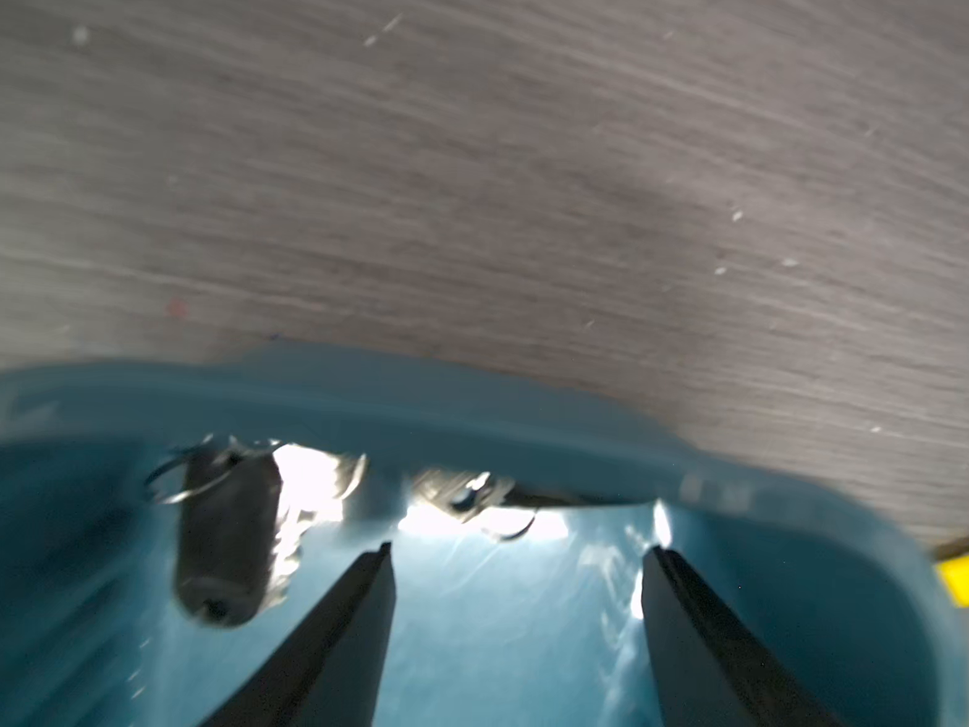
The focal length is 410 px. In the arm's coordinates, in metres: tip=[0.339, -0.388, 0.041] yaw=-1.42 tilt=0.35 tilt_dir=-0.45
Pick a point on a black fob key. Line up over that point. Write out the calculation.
Black fob key: pixel (227, 536)
Where the gripper would land: (493, 526)
Error right in the image ≈ -0.061 m
Error up in the image ≈ 0.010 m, ignoring height (the point only appears below the landing spot because of the viewpoint)
Image right, in the arm's axes = (cos(yaw), sin(yaw)) = (cos(-1.42), sin(-1.42)) = (0.150, -0.989)
Image up, in the arm's axes = (-sin(yaw), cos(yaw)) = (0.989, 0.150)
Move = error right × image right + error up × image up = -0.061 × (0.150, -0.989) + 0.010 × (0.989, 0.150) = (0.001, 0.062) m
New position = tip + move = (0.339, -0.388) + (0.001, 0.062) = (0.340, -0.326) m
Length of the move = √(0.001² + 0.062²) = 0.062 m
Lined up before moving (within 0.02 m)? 0.062 ≥ 0.02, so no
